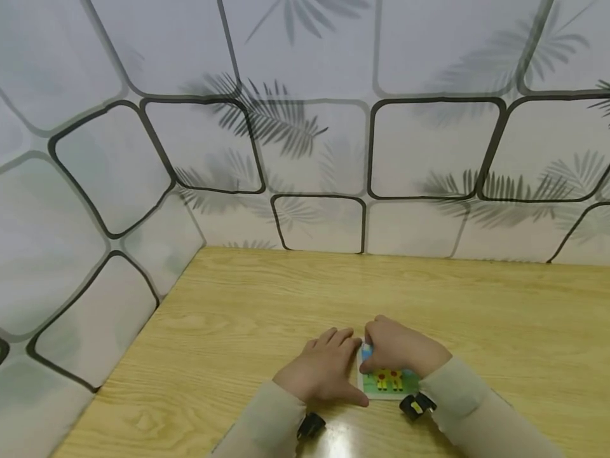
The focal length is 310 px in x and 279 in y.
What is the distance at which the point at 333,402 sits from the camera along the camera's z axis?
0.445 metres

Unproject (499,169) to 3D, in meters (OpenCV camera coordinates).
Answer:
(0.324, -0.110, 0.486)

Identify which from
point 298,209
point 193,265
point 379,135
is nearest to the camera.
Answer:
point 379,135

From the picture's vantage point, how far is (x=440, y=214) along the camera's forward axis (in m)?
0.570

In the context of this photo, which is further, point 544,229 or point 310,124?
point 544,229

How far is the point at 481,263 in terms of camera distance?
0.643 m

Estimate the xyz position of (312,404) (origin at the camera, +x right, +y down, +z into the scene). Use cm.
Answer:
(1.1, 27.0, 42.4)

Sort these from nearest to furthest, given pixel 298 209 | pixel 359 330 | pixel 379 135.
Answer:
pixel 379 135 → pixel 359 330 → pixel 298 209

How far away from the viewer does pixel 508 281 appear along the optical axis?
0.599 metres

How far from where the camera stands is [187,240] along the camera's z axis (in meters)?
0.704

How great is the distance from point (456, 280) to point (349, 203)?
28.8 cm

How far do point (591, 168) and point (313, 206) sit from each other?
47.4cm

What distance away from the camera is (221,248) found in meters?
0.766

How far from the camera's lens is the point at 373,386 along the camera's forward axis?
46.3cm

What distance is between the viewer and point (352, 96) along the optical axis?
443mm

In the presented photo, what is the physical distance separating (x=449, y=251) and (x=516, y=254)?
0.137 metres

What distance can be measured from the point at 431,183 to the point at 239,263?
0.454 metres

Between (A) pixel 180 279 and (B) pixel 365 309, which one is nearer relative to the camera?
(B) pixel 365 309

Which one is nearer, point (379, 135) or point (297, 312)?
point (379, 135)

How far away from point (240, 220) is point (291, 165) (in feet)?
0.684

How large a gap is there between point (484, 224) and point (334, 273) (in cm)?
32.1

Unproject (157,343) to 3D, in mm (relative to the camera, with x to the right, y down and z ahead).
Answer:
(-262, 227, 567)

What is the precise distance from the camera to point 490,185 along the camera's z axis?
508 mm
